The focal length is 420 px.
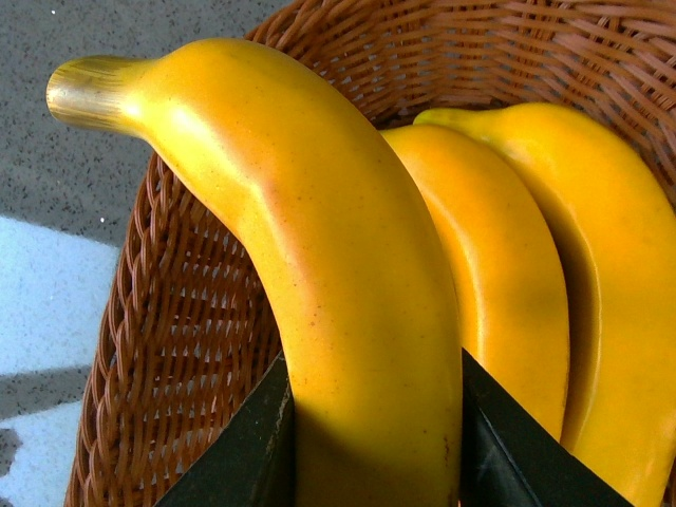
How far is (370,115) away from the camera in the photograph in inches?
7.84

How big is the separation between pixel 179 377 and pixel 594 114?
0.198 meters

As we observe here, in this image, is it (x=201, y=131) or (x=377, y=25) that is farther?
(x=377, y=25)

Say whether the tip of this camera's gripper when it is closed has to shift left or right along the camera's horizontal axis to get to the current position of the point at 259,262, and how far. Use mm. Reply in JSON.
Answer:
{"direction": "left", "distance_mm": 22}

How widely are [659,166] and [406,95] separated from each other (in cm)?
10.6

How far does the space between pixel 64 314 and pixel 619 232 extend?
26.1 centimetres

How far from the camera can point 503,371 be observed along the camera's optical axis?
14.0cm

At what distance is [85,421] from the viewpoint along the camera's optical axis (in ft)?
0.475

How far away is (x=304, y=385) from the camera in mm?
74

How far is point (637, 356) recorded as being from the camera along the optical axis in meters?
0.137

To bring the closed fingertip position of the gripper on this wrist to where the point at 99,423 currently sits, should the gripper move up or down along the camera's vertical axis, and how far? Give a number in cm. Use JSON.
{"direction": "down", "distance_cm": 3.4}

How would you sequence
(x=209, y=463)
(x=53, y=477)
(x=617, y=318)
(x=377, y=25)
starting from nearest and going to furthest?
(x=209, y=463), (x=617, y=318), (x=377, y=25), (x=53, y=477)

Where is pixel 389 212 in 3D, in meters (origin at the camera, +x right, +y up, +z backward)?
(0.009, 0.008, -0.071)

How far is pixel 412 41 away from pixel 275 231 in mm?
140

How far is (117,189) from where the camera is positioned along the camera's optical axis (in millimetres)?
235

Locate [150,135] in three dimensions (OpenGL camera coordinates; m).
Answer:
(-0.040, 0.026, -0.089)

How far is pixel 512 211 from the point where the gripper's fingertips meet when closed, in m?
0.082

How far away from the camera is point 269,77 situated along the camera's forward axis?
0.077m

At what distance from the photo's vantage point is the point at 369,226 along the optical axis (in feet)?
0.229

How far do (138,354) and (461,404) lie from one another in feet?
0.400

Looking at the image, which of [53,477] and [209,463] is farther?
[53,477]

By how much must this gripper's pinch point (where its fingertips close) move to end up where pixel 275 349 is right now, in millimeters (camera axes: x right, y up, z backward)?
(-37, -19, -91)

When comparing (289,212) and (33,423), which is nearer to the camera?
(289,212)

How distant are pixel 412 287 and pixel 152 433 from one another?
135 millimetres

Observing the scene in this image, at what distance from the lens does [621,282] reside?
0.464ft

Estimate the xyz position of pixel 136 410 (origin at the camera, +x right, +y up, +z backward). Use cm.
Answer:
(-7.4, -5.6, -15.3)

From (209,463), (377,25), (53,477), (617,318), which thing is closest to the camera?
(209,463)
